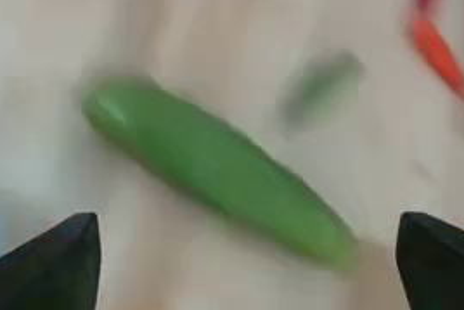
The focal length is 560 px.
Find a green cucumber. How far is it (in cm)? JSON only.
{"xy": [175, 137], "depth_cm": 28.6}
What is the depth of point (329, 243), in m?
0.288
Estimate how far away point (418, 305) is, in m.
0.098
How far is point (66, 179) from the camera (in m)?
0.315
